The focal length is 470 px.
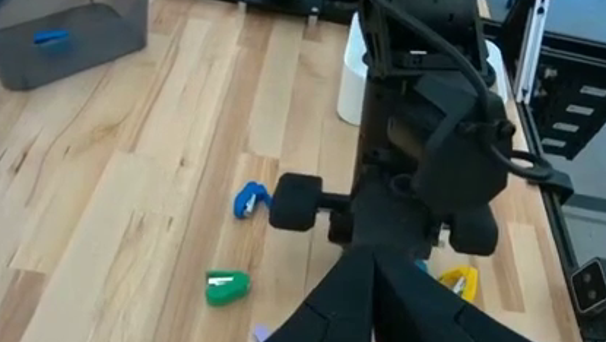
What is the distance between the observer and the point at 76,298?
1.335 ft

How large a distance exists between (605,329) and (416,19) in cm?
35.3

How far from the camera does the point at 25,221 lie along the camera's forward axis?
0.447 metres

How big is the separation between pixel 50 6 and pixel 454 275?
609 millimetres

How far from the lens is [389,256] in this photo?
0.096m

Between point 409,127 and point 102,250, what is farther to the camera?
point 102,250

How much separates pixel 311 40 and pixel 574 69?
434mm

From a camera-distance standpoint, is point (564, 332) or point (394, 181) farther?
point (564, 332)

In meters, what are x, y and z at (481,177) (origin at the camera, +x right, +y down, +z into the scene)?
(0.109, 0.004, 0.283)

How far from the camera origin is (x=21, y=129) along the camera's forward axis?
0.516 meters

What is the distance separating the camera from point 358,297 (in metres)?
0.076

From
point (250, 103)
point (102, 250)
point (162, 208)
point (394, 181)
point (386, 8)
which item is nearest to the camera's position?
point (386, 8)

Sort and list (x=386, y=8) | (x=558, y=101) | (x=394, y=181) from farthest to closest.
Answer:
(x=558, y=101) → (x=394, y=181) → (x=386, y=8)

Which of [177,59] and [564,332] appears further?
[177,59]

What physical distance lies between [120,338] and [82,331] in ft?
0.102

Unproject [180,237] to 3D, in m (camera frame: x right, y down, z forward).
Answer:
(-0.117, 0.064, 0.458)

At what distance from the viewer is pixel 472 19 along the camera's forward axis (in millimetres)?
309

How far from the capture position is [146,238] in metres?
0.453

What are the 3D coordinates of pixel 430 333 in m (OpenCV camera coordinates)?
(0.018, 0.023, 0.064)

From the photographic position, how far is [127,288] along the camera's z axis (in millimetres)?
419

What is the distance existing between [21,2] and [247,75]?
296mm

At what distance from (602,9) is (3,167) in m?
3.179

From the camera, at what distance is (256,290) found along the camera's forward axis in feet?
1.422
